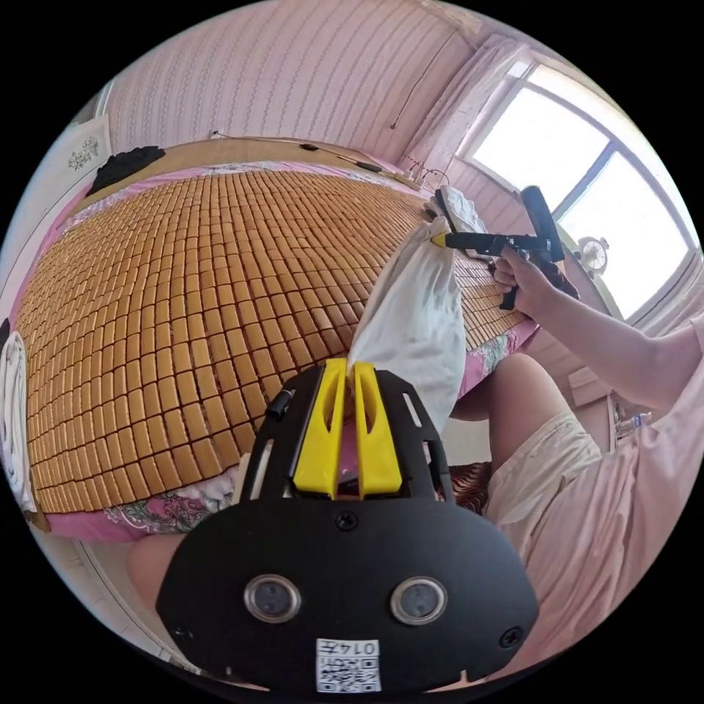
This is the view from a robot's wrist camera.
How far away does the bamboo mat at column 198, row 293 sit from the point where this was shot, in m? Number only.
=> 0.237
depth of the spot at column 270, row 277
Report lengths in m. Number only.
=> 0.294
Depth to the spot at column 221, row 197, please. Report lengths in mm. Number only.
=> 367
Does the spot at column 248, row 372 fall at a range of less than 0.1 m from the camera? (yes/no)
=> no
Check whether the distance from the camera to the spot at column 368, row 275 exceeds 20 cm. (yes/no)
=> yes
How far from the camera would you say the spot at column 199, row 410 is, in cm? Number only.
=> 18.2
